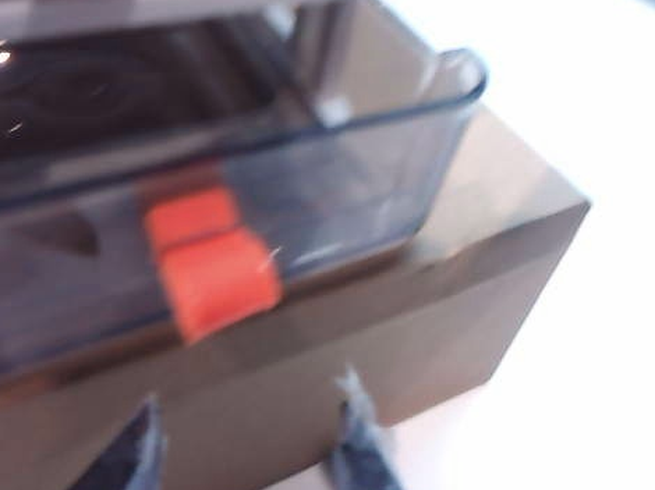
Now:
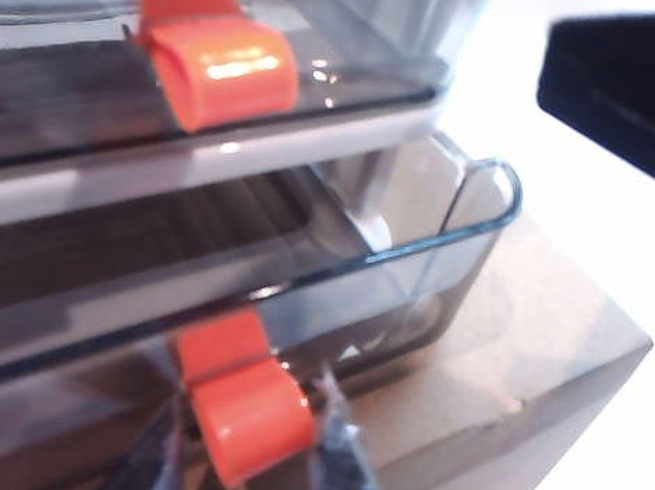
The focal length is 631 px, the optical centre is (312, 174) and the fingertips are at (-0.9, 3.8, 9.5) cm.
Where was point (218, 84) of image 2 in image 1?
out of view
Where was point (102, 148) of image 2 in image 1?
out of view
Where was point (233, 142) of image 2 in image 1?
out of view
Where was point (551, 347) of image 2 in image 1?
[493, 203]
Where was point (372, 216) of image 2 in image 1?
[333, 94]
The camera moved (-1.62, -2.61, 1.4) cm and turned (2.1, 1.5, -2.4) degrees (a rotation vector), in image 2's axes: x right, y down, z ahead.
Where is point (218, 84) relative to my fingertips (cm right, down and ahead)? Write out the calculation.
Match in image 1: out of view, so can't triangulate
Depth by eye ≈ 8.7 cm
Right of the camera = (x − centre x) × depth ÷ focal length = (218 − 312) × 8.7 ÷ 631 = -1.3 cm
Down from the camera = (y − centre y) × depth ÷ focal length = (84 − 174) × 8.7 ÷ 631 = -1.2 cm
Offset = (right, down, depth) − fingertips = (-1.3, -1.2, 8.7) − (-0.9, 3.8, 9.5) = (-0.4, -5.0, -0.8) cm
Would the fingertips close on that exact spot? no
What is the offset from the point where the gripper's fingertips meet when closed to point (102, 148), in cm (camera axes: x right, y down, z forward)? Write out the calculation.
Match in image 1: out of view, so can't triangulate
Depth by eye ≈ 9.8 cm
Right of the camera = (x − centre x) × depth ÷ focal length = (102 − 312) × 9.8 ÷ 631 = -3.3 cm
Down from the camera = (y − centre y) × depth ÷ focal length = (148 − 174) × 9.8 ÷ 631 = -0.4 cm
Offset = (right, down, depth) − fingertips = (-3.3, -0.4, 9.8) − (-0.9, 3.8, 9.5) = (-2.4, -4.2, 0.3) cm
Would the fingertips close on that exact spot? no
